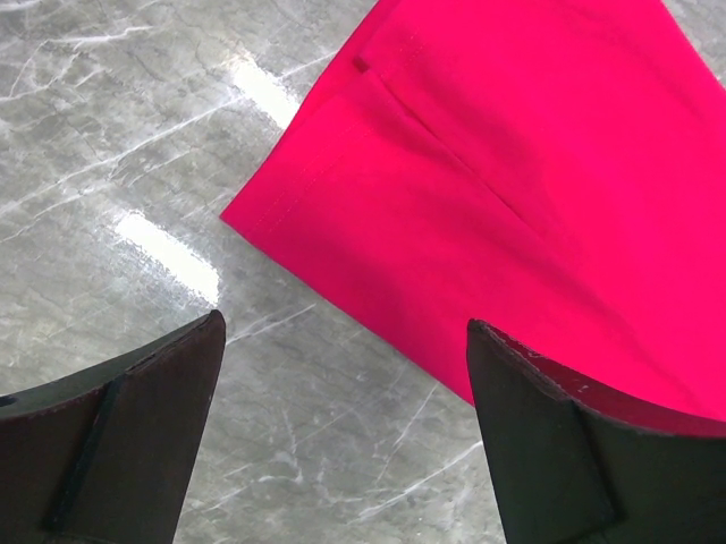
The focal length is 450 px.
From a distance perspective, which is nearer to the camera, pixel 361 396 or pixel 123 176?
pixel 123 176

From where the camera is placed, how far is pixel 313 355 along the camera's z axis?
0.780 feet

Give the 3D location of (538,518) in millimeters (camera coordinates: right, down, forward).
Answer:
(36, 49, 89)

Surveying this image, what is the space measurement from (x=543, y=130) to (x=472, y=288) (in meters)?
0.091

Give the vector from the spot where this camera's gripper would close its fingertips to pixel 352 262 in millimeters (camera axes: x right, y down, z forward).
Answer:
(1, -24, 80)

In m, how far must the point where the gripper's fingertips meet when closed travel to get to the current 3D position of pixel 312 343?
0.091

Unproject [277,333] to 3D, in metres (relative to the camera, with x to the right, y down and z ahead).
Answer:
(-0.044, 0.031, 0.232)

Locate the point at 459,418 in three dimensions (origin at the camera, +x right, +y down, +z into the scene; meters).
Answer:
(0.058, 0.084, 0.260)

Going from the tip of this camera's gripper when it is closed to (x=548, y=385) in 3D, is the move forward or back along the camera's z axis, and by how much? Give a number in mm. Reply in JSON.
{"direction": "back", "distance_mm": 60}

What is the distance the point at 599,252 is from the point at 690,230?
59 mm

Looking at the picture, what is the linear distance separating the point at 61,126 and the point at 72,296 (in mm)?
79

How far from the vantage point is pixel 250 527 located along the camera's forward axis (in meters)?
0.251

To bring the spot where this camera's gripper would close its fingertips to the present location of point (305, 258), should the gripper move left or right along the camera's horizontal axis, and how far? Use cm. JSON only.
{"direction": "left", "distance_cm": 2.2}

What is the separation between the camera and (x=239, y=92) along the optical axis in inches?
8.15

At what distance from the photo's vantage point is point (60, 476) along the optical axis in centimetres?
7.0

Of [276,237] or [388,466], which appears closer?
[276,237]

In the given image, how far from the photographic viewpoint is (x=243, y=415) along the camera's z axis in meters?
0.238

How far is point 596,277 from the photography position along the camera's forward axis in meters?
0.251

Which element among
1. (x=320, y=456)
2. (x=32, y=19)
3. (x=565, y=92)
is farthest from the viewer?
(x=320, y=456)

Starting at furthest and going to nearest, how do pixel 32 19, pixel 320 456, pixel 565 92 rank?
pixel 320 456, pixel 565 92, pixel 32 19

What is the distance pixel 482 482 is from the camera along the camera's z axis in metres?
0.271

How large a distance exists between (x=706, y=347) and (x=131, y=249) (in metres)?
0.335

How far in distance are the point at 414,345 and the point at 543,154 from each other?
0.123m

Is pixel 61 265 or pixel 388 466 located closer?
pixel 61 265

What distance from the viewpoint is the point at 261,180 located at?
21.4 cm

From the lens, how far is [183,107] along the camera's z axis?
20.4 centimetres

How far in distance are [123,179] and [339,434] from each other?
17.3 centimetres
